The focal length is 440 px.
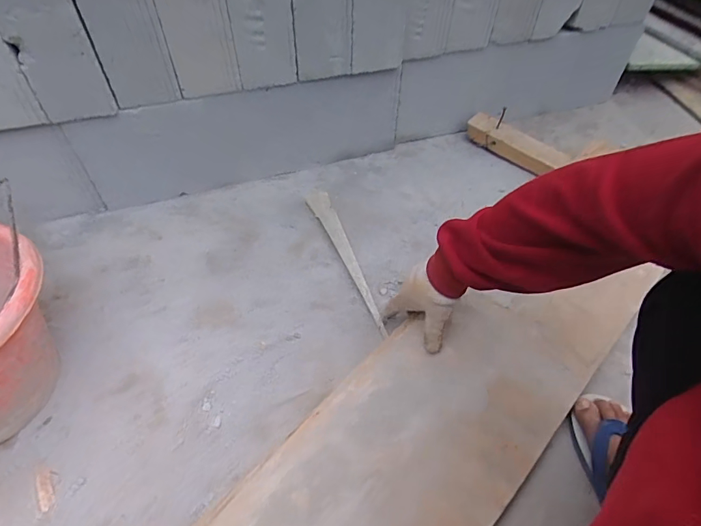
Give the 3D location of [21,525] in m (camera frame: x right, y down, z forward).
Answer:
(-0.383, 0.306, 0.510)

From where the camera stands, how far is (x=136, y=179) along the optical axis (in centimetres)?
81.8

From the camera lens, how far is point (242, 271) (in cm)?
74.1

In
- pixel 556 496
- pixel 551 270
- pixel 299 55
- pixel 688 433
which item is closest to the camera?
pixel 688 433

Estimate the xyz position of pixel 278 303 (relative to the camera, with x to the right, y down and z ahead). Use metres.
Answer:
(-0.116, 0.064, 0.705)

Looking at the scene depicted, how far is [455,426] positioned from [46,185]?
0.770m

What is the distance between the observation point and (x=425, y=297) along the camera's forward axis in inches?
22.64

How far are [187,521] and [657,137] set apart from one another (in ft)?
4.080

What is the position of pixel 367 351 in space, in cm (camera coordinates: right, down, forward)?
(2.5, 13.1, 64.7)

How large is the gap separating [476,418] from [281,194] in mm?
541

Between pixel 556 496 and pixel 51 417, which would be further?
pixel 51 417

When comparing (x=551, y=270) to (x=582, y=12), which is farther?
(x=582, y=12)

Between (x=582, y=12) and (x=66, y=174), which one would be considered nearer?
(x=66, y=174)

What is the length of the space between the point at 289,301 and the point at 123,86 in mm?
427

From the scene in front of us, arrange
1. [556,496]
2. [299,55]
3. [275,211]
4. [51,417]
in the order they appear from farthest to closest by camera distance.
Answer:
[275,211], [299,55], [51,417], [556,496]

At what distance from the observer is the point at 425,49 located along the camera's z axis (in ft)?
2.669

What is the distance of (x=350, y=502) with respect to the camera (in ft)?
1.604

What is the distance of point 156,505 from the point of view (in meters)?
0.521

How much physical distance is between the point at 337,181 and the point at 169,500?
59.6 centimetres

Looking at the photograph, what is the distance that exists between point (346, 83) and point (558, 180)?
52.4 cm

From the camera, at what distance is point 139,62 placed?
67.4 centimetres

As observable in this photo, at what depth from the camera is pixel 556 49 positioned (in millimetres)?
921

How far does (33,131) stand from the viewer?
0.690m
